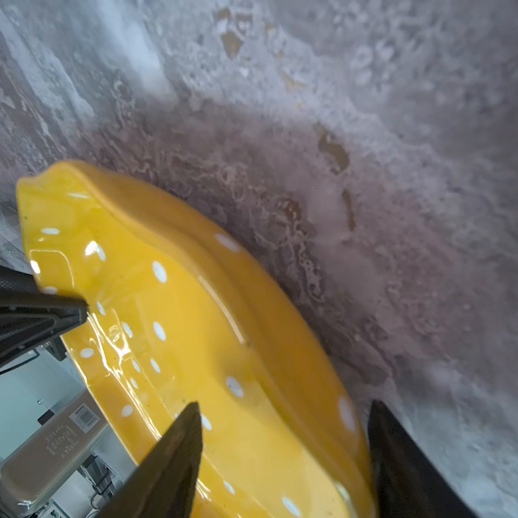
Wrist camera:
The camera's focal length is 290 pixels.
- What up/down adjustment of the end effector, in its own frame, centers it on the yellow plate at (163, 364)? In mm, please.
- Down by 25 mm
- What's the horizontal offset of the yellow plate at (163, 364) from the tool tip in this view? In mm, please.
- Left by 60 mm
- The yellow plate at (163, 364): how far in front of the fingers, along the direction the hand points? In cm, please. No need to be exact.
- Roughly 5 cm
